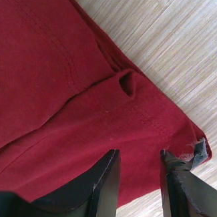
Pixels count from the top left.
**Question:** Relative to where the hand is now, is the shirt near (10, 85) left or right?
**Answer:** Left.

